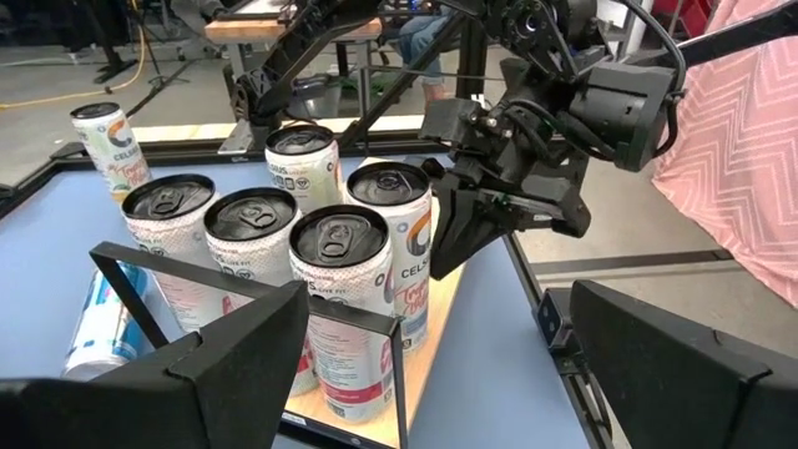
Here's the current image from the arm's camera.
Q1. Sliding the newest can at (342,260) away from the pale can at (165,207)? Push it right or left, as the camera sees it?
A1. right

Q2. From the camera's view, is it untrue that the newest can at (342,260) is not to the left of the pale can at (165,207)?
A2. no

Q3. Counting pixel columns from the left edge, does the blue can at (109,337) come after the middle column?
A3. no

